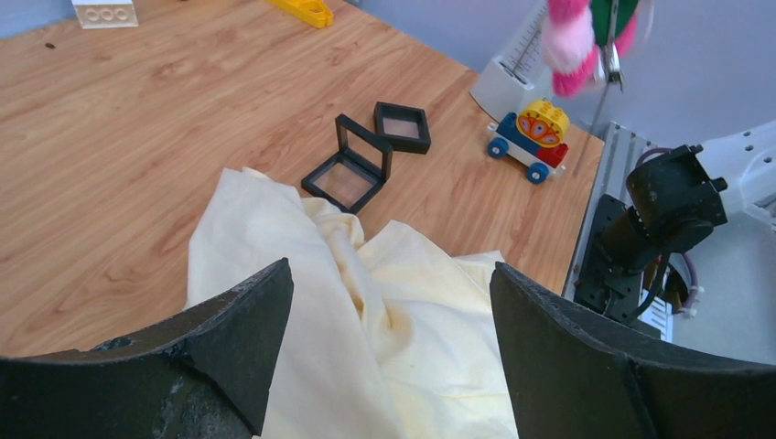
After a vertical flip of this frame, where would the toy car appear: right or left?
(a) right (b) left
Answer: a
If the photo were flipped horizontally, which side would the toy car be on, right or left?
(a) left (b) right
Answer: a
